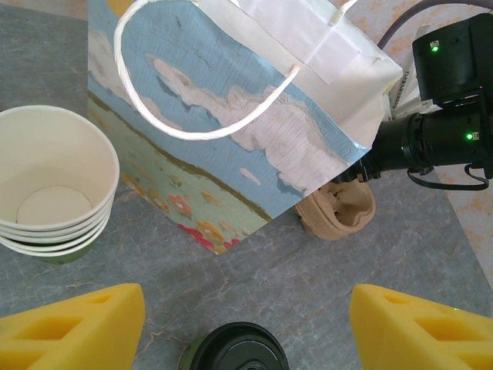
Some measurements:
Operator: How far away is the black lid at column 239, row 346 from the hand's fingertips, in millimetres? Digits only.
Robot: 178
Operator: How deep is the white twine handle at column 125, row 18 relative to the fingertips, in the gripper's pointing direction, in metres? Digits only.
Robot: 0.077
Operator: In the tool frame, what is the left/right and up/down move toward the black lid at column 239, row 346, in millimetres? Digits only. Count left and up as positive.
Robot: 6, -151
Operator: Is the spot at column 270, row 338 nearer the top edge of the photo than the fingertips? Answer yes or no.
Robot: No
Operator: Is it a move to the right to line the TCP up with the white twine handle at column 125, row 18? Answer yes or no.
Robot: No
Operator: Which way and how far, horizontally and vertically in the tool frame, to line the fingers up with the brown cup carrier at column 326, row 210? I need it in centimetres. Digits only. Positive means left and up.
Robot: -10.4, -12.9
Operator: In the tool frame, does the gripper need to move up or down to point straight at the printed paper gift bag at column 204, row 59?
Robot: up
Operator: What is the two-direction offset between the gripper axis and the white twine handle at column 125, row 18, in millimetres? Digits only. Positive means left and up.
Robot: 52, 80
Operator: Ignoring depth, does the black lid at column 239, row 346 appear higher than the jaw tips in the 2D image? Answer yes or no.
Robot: No
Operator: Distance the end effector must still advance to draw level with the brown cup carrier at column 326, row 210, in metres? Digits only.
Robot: 0.275
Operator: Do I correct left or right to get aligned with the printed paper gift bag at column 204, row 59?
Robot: left
